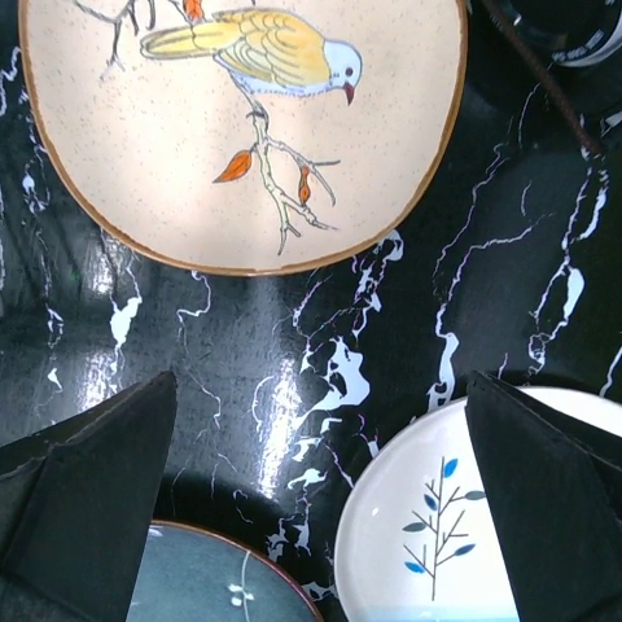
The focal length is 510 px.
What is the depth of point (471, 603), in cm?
30.1
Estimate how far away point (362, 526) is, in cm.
28.9
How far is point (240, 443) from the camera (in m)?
0.290
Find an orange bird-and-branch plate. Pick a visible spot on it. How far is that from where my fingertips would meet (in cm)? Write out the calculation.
Where the fingertips would meet: at (317, 382), depth ≈ 14.9 cm
Orange bird-and-branch plate: at (236, 136), depth ≈ 24.6 cm
Forward = object depth − fingertip depth = 24.6 − 14.9 = 9.7 cm
Right of the fingertips ≈ -4.1 cm
Down from the fingertips ≈ -10.7 cm
Distance = √(forward² + right² + down²) = √(9.7² + (-4.1)² + (-10.7)²) = 15.0 cm
